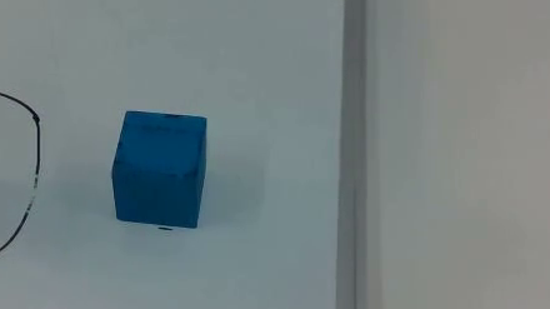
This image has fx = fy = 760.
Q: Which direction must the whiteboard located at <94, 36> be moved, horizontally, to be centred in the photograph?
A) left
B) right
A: B
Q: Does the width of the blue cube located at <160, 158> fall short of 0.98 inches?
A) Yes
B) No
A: B
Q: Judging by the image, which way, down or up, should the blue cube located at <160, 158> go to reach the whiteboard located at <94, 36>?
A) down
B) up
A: B
